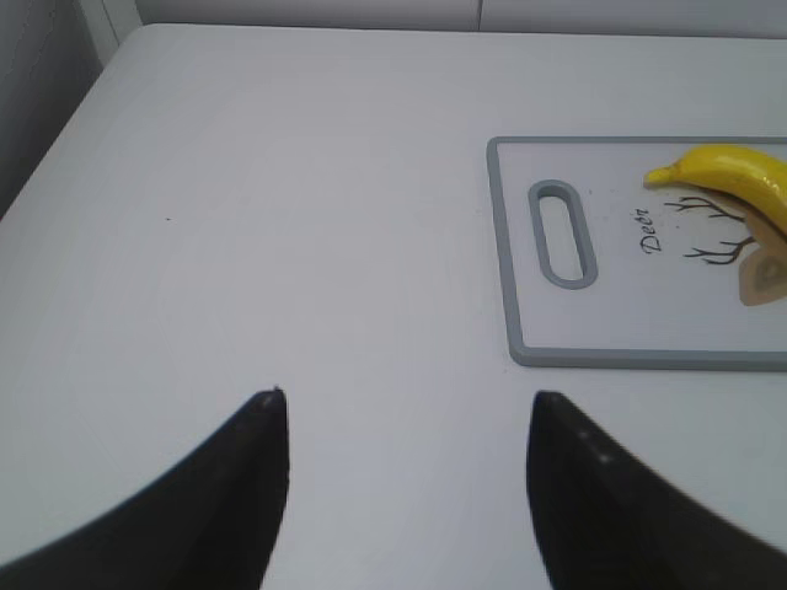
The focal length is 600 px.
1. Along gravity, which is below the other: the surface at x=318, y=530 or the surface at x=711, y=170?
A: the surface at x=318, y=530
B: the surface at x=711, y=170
A
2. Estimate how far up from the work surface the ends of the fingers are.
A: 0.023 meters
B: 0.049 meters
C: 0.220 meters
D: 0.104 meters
C
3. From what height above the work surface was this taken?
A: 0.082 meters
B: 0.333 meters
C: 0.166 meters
B
